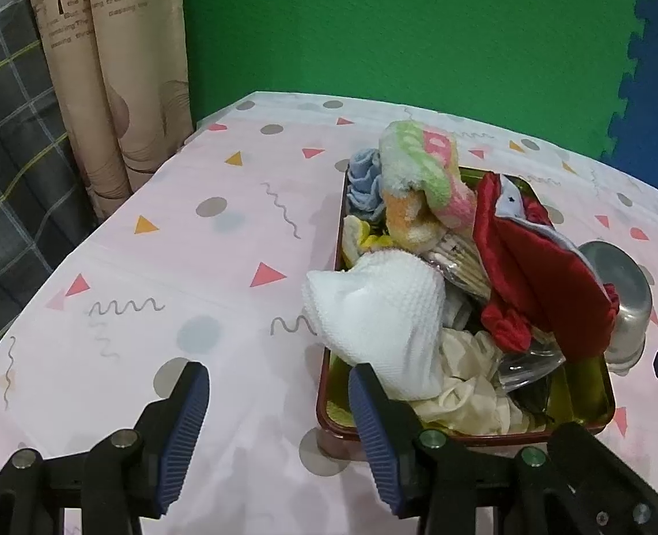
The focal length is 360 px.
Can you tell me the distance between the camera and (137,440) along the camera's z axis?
0.069 metres

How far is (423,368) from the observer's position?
0.180m

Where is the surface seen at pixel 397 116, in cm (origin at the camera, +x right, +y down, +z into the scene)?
(10.7, -22.3, 48.9)

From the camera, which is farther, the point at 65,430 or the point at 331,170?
the point at 331,170

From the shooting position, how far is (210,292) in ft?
0.859

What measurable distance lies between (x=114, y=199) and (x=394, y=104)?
471mm

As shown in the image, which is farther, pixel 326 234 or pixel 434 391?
pixel 326 234

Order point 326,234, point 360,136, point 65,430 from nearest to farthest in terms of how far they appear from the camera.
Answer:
point 65,430
point 326,234
point 360,136

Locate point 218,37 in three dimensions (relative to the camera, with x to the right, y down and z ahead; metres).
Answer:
(-0.188, -0.430, 0.533)

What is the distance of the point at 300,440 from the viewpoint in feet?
0.618

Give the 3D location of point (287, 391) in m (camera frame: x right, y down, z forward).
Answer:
(-0.025, 0.077, 0.209)

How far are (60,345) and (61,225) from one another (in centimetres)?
51.8

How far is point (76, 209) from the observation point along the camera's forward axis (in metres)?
0.607

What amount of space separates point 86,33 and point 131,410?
1.499ft

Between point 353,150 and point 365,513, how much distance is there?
374 millimetres

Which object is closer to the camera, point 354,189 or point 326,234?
point 354,189

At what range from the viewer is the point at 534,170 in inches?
16.02

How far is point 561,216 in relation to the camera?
1.119 ft

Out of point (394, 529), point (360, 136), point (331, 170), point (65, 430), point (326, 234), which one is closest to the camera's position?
point (394, 529)

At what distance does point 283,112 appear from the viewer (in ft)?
1.627

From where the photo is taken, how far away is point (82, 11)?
0.918 feet

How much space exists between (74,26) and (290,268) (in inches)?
16.73

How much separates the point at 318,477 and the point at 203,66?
0.697 m
